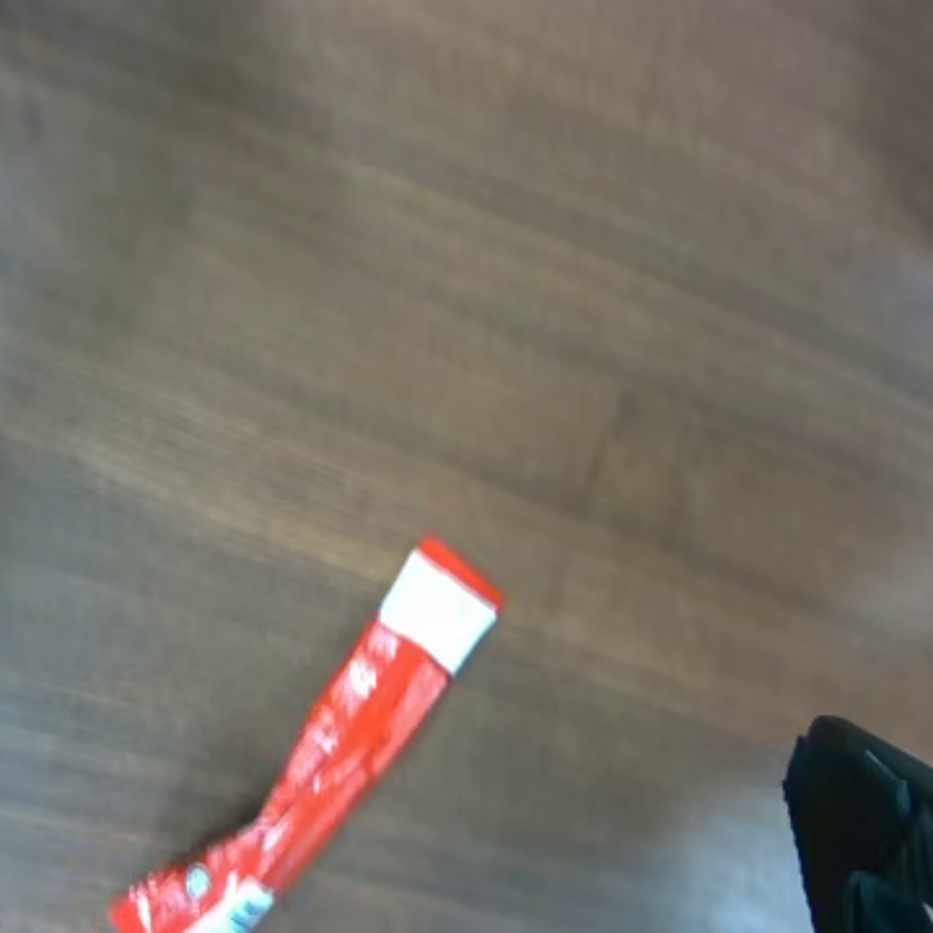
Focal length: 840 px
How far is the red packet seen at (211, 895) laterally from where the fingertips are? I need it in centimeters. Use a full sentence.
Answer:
Lining my fingers up with the red packet seen at (211, 895) takes a sideways move of 4.7 centimeters to the left.
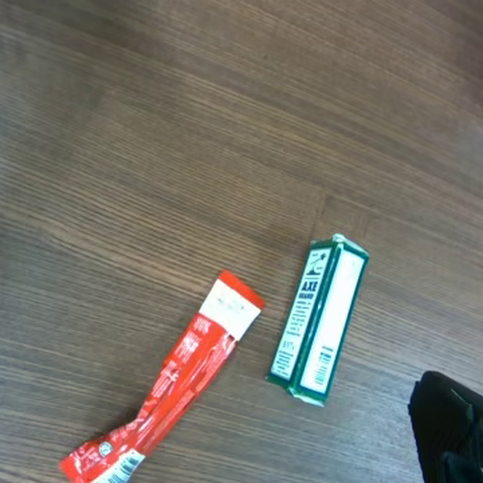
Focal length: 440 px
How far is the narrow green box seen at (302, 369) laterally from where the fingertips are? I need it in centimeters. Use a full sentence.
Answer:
Lining my fingers up with the narrow green box seen at (302, 369) takes a sideways move of 6.1 centimeters to the right.
